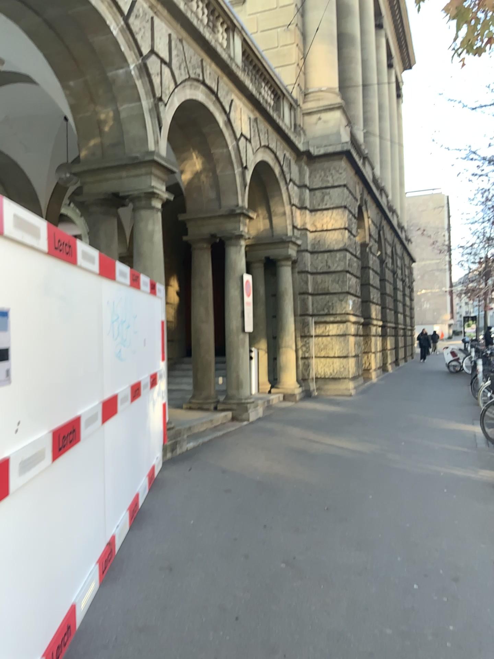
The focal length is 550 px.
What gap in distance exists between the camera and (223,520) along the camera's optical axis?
4.43 m

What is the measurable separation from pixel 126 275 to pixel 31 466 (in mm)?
2590

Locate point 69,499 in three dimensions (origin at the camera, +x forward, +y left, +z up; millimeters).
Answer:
(2881, 923, -926)

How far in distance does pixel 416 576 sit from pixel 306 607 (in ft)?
2.67

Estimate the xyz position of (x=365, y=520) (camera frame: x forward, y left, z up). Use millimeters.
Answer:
(4402, -955, -1580)

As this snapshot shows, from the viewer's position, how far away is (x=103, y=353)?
362 centimetres

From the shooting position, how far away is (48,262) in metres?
2.57

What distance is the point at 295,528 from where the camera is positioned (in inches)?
168

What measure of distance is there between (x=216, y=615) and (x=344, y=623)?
69cm

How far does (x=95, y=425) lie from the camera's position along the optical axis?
11.3ft

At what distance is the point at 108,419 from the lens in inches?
149

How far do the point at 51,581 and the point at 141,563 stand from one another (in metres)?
1.18

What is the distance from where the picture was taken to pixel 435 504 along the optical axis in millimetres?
4738

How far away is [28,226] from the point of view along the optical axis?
7.42 ft

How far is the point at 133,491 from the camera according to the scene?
474cm

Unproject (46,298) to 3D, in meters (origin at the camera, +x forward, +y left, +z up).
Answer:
(2.51, 0.91, 0.11)
